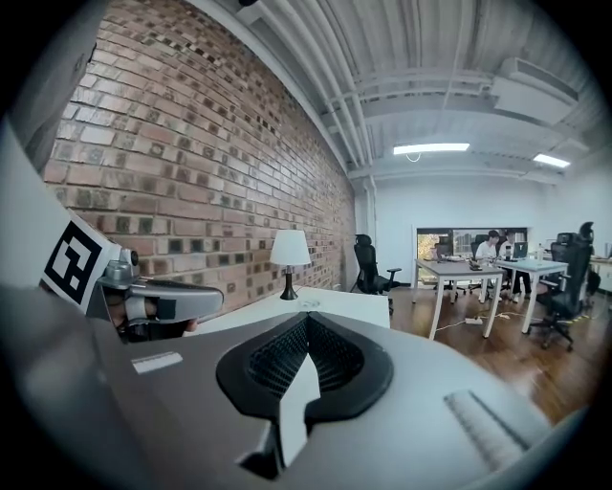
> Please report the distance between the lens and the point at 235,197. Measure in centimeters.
Roughly 57.8 cm from the viewpoint.
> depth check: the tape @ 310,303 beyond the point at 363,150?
No.
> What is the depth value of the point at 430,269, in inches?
Maybe 52.2 in.
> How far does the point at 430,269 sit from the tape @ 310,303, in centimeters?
Looks like 157.7 cm.
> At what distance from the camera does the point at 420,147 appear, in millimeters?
The point at 420,147 sits about 1511 mm away.
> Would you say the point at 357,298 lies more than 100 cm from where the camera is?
No.
